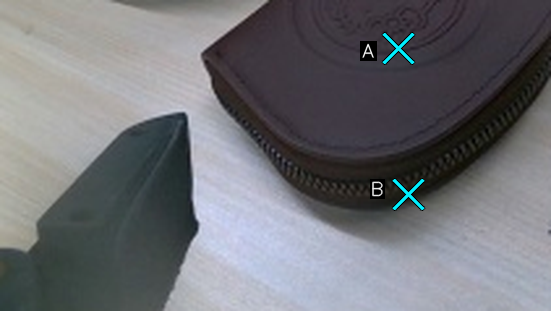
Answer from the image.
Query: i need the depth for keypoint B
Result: 15.6 cm
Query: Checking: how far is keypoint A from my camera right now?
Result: 16.0 cm
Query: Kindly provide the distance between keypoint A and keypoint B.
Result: 4.2 cm
